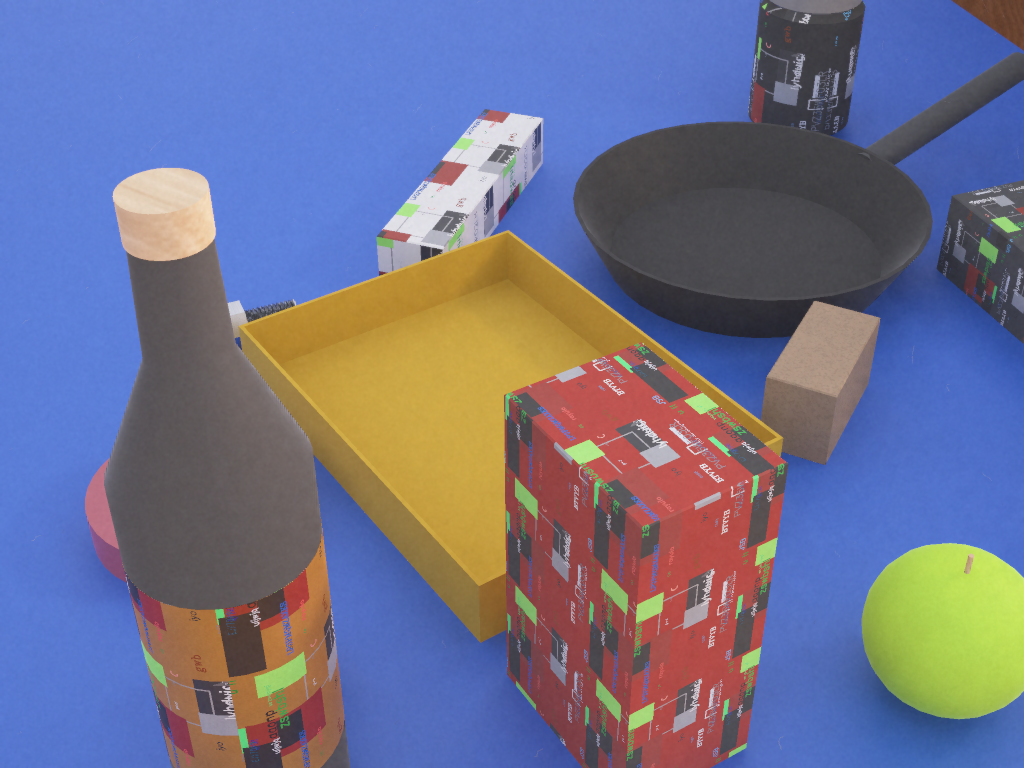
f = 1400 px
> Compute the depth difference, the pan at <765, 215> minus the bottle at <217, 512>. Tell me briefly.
About 53.1 cm further away.
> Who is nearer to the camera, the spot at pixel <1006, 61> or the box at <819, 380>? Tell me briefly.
The box at <819, 380> sits closer.
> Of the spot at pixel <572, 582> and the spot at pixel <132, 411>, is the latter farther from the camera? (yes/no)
No.
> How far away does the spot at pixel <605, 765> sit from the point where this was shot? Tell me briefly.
The spot at pixel <605, 765> sits about 60.9 cm away.
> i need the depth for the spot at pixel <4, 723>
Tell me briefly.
Somewhere near 65.5 cm.
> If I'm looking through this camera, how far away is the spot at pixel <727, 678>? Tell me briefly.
Looks like 59.8 cm.
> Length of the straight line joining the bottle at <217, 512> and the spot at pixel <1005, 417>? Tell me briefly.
Around 52.8 cm, point to point.
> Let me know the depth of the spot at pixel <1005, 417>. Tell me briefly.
It's about 83.4 cm away.
